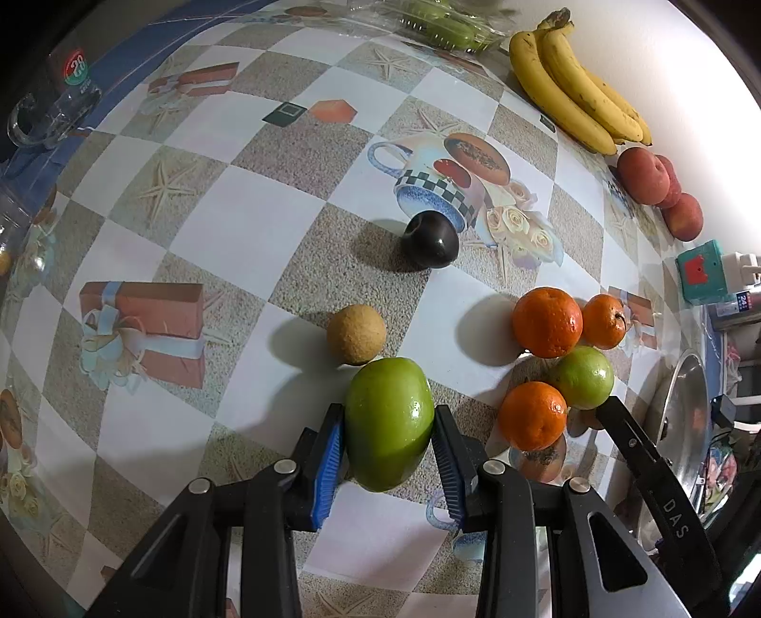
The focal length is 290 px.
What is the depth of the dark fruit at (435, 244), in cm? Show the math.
Actual span ≈ 2.8 cm
Endpoints: (410, 220), (452, 261)
Span in the image = √((452 - 410)² + (261 - 220)²) = 59 px
Distance from the camera = focal length · actual span / span in the image = 290 · 2.8 / 59 = 13.8 cm
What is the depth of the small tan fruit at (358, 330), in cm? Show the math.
Actual span ≈ 2.4 cm
Endpoints: (335, 354), (377, 312)
Span in the image = √((377 - 335)² + (354 - 312)²) = 59 px
Distance from the camera = focal length · actual span / span in the image = 290 · 2.4 / 59 = 11.8 cm
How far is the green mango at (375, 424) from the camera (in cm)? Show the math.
Actual span ≈ 3.3 cm
Endpoints: (345, 424), (432, 424)
Span in the image = 432 - 345 = 87 px
Distance from the camera = focal length · actual span / span in the image = 290 · 3.3 / 87 = 11.0 cm
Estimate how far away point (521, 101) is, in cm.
19.8
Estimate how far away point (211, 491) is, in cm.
6.0
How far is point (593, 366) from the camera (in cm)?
13.0
